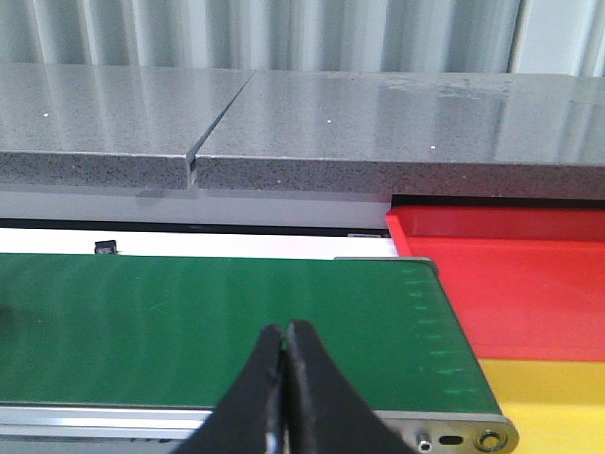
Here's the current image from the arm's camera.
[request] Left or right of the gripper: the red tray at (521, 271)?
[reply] Should be right.
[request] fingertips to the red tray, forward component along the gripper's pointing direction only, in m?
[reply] Roughly 0.352 meters ahead of the tips.
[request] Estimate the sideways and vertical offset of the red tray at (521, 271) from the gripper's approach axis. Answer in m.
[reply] Go 0.233 meters to the right and 0.144 meters down.
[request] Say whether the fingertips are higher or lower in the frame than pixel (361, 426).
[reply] In the frame, the fingertips appear higher than pixel (361, 426).
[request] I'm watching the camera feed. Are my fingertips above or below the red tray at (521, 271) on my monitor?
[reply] In the picture, the fingertips are below the red tray at (521, 271).
